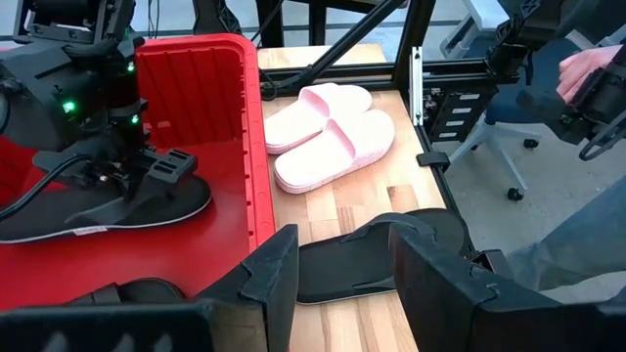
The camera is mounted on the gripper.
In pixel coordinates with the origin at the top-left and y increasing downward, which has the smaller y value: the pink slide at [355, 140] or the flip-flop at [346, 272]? the pink slide
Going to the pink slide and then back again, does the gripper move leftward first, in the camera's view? no
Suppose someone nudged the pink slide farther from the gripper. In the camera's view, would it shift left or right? right
